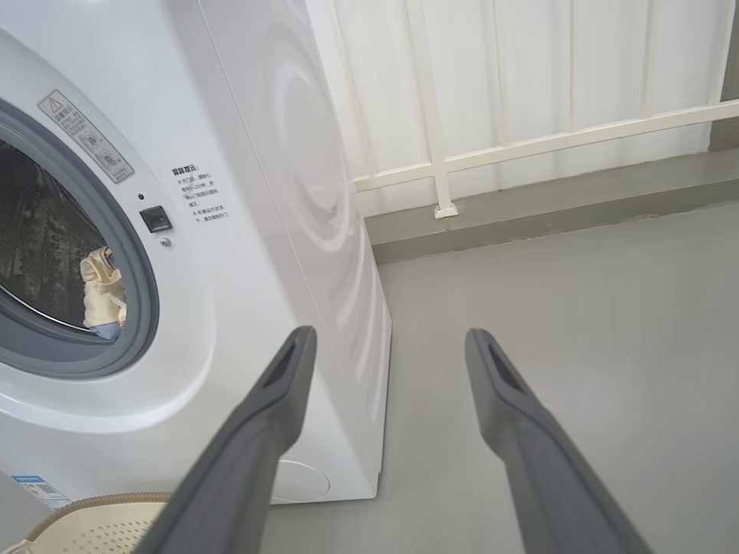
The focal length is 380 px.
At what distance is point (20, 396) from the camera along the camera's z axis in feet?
1.581

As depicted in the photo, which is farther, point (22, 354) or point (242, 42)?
point (22, 354)

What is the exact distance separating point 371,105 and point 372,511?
91.7 cm

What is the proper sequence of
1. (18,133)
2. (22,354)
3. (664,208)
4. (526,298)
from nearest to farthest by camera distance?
(18,133) < (22,354) < (526,298) < (664,208)

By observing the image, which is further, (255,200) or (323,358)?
(323,358)

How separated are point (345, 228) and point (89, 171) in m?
0.323

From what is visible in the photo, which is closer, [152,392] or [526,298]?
[152,392]

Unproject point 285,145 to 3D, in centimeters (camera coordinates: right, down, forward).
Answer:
(-8.8, -13.7, 38.8)

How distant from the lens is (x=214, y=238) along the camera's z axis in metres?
0.317

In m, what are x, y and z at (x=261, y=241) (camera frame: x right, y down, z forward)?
(-0.091, -0.030, 0.317)

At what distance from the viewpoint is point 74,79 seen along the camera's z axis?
0.260 meters

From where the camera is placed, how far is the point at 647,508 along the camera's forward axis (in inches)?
16.40

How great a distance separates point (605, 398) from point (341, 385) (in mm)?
409

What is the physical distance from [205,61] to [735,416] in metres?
0.729

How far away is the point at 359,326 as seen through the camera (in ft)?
1.838

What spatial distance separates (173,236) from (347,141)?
0.784 meters

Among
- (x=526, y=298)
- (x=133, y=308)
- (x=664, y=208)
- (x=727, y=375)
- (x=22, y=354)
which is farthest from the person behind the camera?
(x=664, y=208)

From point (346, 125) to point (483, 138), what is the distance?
0.381 meters

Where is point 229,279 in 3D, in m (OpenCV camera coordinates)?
(-0.125, 0.002, 0.336)

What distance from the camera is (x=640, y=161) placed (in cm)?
107.7

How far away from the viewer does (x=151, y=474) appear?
1.694 ft

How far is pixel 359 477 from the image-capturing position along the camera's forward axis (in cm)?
47.8

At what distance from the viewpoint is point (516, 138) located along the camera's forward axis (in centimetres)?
102.1
